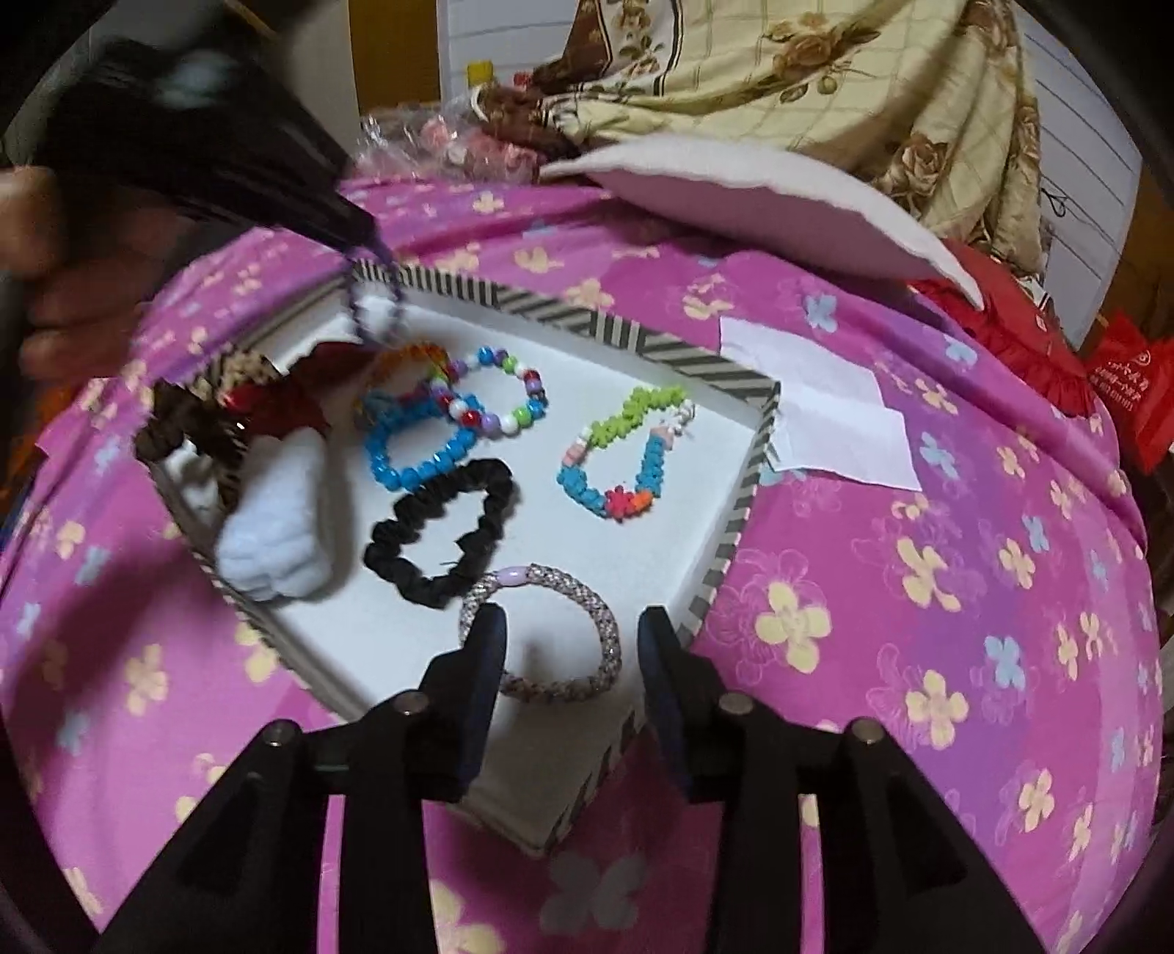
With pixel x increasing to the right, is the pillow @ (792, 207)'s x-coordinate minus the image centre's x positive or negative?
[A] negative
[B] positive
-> [B] positive
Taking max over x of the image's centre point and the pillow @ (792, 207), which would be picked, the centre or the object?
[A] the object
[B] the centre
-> [A] the object
